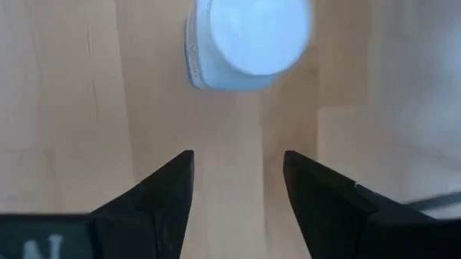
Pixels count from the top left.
Quick one: in the hand's frame, is the bottle up or down from the tool line, and how far? Report lengths in mm.
=> up 55
